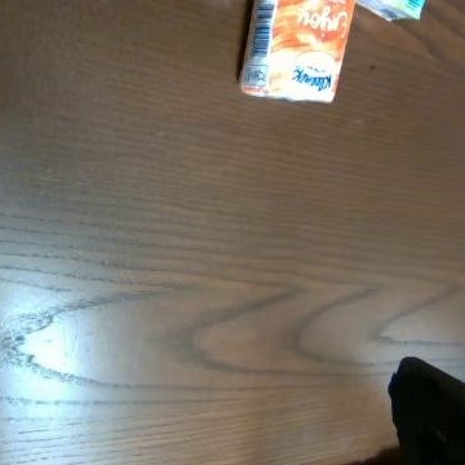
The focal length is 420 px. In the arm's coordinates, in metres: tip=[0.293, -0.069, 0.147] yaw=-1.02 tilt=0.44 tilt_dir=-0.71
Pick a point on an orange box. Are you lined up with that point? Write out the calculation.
Orange box: at (300, 27)
Going straight down, the gripper lands at: (67, 208)
Error right in the image: about 0.122 m
Error up in the image: about 0.095 m
Image right, in the arm's axes = (cos(yaw), sin(yaw)) = (cos(-1.02), sin(-1.02)) = (0.523, -0.852)
Image up, in the arm's axes = (-sin(yaw), cos(yaw)) = (0.852, 0.523)
Move = error right * image right + error up * image up = 0.122 * (0.523, -0.852) + 0.095 * (0.852, 0.523) = (0.145, -0.054) m
New position = tip + move = (0.293, -0.069) + (0.145, -0.054) = (0.438, -0.123) m
Distance to move = sqrt(0.145^2 + (-0.054)^2) = 0.155 m
Lined up (within 0.02 m)? 0.155 >= 0.02, so no
